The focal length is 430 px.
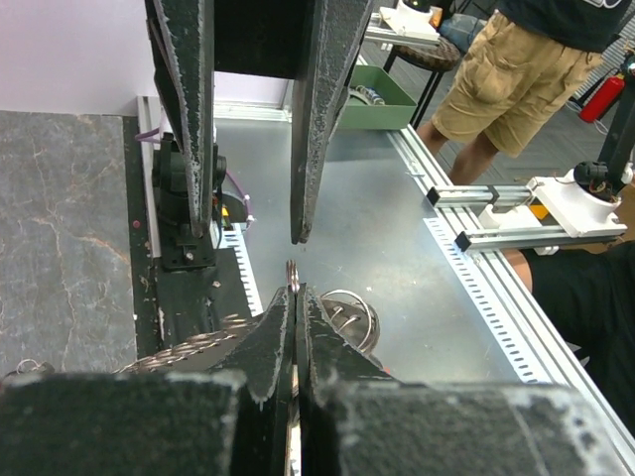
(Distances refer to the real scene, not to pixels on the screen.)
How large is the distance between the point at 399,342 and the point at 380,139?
0.491m

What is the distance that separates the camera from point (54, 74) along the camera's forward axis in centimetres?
68.4

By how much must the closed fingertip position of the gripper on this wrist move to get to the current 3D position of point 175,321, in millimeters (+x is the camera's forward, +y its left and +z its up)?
(362, 165, -83)

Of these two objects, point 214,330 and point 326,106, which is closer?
point 326,106

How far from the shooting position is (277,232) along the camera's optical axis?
0.660 meters

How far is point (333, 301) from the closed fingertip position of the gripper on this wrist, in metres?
0.430

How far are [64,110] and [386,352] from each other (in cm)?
66.9

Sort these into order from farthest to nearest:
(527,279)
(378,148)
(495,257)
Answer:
(378,148) > (527,279) > (495,257)

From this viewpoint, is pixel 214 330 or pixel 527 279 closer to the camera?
pixel 214 330

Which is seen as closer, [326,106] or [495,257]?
[326,106]

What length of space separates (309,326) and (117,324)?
1.497 ft

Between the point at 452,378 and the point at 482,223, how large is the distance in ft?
1.171

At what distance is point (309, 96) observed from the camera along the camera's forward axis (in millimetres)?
128

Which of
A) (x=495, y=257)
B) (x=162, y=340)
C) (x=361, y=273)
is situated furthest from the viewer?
(x=495, y=257)

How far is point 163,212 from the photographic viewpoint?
0.582 meters

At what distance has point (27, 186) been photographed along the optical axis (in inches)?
22.80

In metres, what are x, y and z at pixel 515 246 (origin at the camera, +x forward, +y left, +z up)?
(0.806, -0.367, -0.016)

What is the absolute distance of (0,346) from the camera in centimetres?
43.5

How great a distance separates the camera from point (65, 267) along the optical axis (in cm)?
51.7

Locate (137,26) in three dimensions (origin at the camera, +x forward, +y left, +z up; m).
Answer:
(0.685, 0.294, 0.346)

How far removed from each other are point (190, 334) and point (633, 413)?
2.638 ft

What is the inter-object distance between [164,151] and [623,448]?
710 mm

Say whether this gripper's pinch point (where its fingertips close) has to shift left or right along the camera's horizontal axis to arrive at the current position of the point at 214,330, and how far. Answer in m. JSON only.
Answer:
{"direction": "left", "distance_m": 0.117}

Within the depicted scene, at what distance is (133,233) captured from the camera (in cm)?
58.1

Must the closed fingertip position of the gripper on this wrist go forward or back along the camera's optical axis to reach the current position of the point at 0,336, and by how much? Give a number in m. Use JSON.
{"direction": "forward", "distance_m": 0.292}

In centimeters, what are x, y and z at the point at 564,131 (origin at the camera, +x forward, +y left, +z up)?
(336.1, -190.4, 82.4)

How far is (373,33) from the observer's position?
1.291 metres
